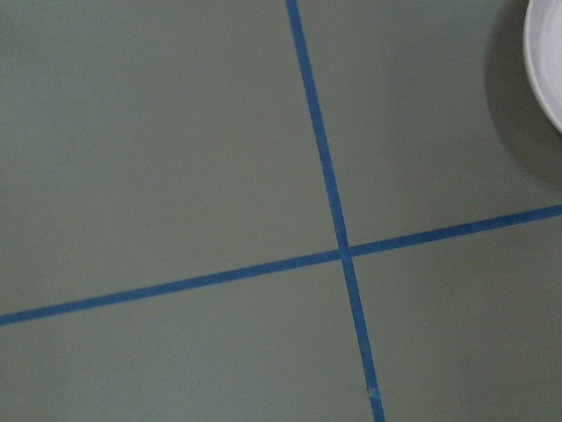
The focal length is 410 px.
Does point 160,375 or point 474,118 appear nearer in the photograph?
point 474,118

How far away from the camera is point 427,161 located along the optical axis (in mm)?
367

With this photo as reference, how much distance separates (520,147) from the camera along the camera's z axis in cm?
36.3

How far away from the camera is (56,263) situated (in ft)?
1.270

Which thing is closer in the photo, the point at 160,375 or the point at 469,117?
the point at 469,117

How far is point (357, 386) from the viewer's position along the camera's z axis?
0.379m

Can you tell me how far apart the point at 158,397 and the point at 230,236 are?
0.170m

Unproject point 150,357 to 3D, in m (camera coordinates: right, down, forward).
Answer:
(-0.124, 0.136, 0.387)

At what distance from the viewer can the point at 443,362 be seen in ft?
1.230

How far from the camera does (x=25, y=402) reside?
39.5 centimetres

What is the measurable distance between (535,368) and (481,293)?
86 mm

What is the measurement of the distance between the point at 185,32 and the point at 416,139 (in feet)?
0.757

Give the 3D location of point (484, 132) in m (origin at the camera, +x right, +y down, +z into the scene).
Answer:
(0.181, -0.072, 0.364)

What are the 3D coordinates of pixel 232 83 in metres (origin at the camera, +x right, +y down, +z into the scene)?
(-0.045, -0.118, 0.372)

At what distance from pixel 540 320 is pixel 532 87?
20.5 cm

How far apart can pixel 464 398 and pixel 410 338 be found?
0.076 metres

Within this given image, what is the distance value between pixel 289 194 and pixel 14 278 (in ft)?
0.902

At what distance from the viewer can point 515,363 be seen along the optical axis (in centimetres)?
37.2

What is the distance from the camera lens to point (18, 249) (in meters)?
0.388

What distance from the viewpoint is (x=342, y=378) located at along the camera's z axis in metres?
0.380

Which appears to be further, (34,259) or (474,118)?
(34,259)
